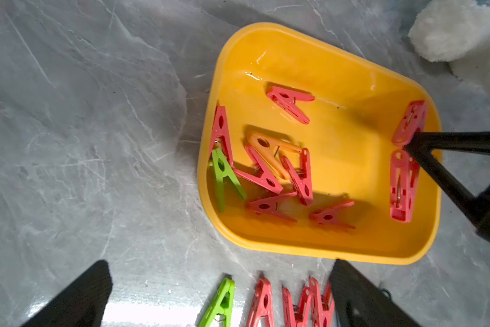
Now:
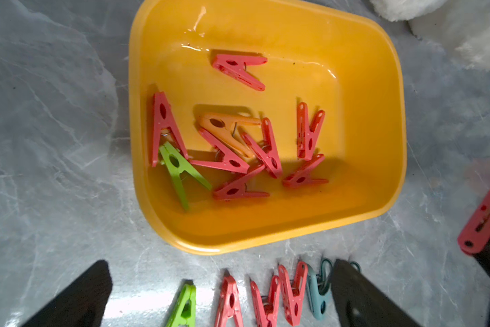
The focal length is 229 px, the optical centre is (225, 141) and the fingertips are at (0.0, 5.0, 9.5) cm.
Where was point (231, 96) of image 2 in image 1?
[278, 123]
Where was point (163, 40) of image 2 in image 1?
[234, 67]
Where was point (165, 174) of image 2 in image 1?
[212, 174]
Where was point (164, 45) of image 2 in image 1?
[233, 71]
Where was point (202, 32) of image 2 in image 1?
[264, 66]
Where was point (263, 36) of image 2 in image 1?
[315, 79]
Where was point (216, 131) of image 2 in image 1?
[261, 150]
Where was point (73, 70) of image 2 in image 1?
[156, 82]
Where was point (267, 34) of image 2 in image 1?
[319, 78]
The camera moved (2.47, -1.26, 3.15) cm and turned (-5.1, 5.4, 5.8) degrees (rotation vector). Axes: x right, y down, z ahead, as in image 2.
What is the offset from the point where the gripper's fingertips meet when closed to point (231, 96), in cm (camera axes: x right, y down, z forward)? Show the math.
In image 1: (278, 123)
Lens distortion: small
With the camera's turn undone = (278, 123) rotated by (5.1, -5.4, -5.8) degrees = (253, 99)
Disparity in x = 253 − 231 = 22 px
Pixels from centre = 253 − 225 = 28 px
Depth = (focal length × move right − pixels from centre × move ahead) / disparity = (229 × 2.47 − 28 × 3.15) / 22 = (565.63 − 88.2) / 22 = 477.43 / 22 = 21.7 cm
Right of the camera ≈ 0.6 cm
Down from the camera ≈ -4.0 cm
Offset = (right, down, depth) − fingertips = (0.6, -4.0, 21.7) − (0.0, 5.0, 9.5) = (0.6, -9.0, 12.2) cm
Between the fingers? no
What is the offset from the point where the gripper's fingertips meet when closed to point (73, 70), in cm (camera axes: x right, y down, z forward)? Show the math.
In image 1: (156, 82)
Lens distortion: small
With the camera's turn undone = (156, 82) rotated by (5.1, -5.4, -5.8) degrees = (122, 66)
Disparity in x = 122 − 73 = 49 px
Pixels from centre = 122 − 225 = -103 px
Depth = (focal length × move right − pixels from centre × move ahead) / disparity = (229 × 2.47 − (-103) × 3.15) / 49 = (565.63 − (-324.45)) / 49 = 890.08 / 49 = 18.2 cm
Right of the camera ≈ -12.1 cm
Down from the camera ≈ -5.3 cm
Offset = (right, down, depth) − fingertips = (-12.1, -5.3, 18.2) − (0.0, 5.0, 9.5) = (-12.1, -10.3, 8.7) cm
Between the fingers? no
